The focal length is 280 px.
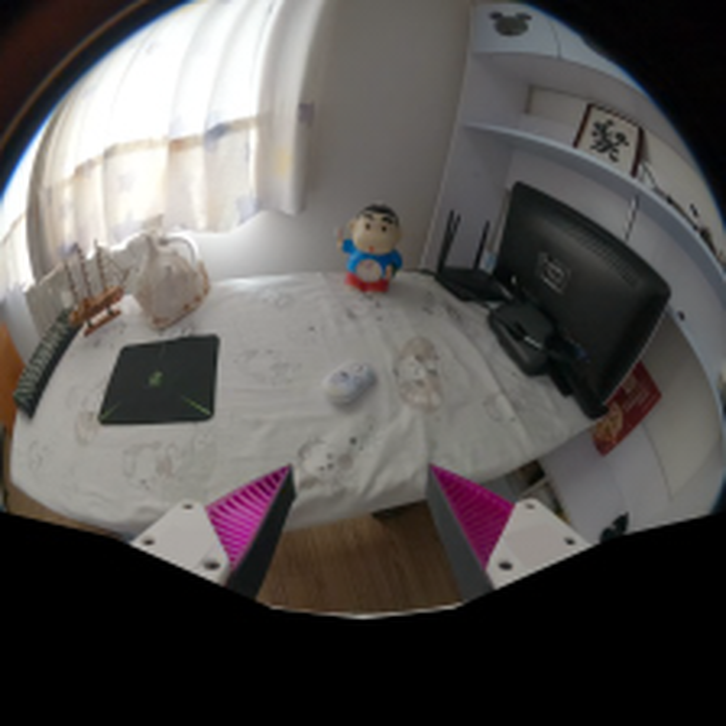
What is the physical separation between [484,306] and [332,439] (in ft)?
2.016

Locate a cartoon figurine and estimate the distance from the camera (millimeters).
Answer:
[377, 247], 604 millimeters

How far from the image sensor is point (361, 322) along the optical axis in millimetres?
621

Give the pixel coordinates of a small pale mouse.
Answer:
[351, 387]

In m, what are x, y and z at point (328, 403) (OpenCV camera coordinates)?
(-0.056, 0.068, 0.458)

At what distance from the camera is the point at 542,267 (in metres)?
0.528

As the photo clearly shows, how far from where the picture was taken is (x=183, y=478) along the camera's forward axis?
1.028 ft

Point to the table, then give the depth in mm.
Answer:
(293,455), 381 mm

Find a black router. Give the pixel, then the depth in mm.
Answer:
(465, 280), 796 mm

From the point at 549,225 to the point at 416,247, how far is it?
608 mm

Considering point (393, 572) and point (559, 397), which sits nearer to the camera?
point (559, 397)

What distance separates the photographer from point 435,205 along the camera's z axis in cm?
89.4

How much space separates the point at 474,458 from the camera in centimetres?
42.1

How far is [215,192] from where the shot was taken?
579 mm

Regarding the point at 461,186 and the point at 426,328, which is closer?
the point at 426,328

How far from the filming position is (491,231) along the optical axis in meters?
1.004

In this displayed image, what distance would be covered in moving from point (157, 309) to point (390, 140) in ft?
2.716

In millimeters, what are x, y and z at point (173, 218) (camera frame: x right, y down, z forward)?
(-572, -430, 623)

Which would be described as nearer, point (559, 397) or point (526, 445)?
point (526, 445)

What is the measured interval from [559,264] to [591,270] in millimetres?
93

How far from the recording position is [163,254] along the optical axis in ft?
1.567

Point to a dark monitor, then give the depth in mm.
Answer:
(585,286), 416 mm
